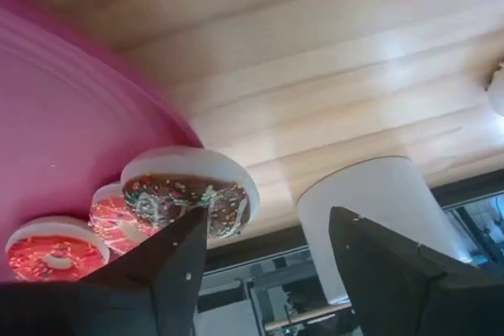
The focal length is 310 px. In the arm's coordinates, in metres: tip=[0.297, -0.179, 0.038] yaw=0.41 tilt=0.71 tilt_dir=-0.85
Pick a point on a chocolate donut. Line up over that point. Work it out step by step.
Chocolate donut: at (191, 201)
Where the gripper would land: (240, 118)
Offset right in the image ≈ -0.027 m
Offset up in the image ≈ 0.008 m (as if seen from straight overhead; perspective puts the point's pixel below the landing spot)
Image right, in the arm's axes = (cos(yaw), sin(yaw)) = (cos(0.41), sin(0.41)) = (0.917, 0.399)
Image up, in the arm's axes = (-sin(yaw), cos(yaw)) = (-0.399, 0.917)
Move = offset right × image right + offset up × image up = -0.027 × (0.917, 0.399) + 0.008 × (-0.399, 0.917) = (-0.028, -0.003) m
New position = tip + move = (0.297, -0.179) + (-0.028, -0.003) = (0.269, -0.182) m
Length of the move = √((-0.028)² + (-0.003)²) = 0.028 m
Lined up already (within 0.02 m)? 0.028 ≥ 0.02, so no
